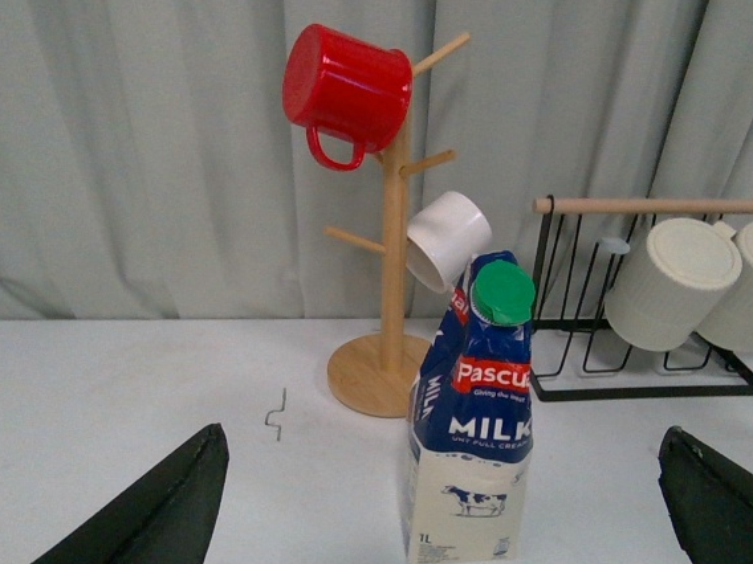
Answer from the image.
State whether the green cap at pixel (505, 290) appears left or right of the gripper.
Right.
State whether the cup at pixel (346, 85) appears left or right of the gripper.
Left.
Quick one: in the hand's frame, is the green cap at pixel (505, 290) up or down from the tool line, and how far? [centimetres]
4.7cm down.
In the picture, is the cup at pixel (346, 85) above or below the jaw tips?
Above.
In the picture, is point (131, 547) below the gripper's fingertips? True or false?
True.
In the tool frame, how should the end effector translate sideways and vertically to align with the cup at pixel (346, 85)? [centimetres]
3.4cm left, then 3.0cm up.
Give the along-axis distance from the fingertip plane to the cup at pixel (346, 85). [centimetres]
29.6cm.
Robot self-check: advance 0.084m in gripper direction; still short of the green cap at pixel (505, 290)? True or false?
True.
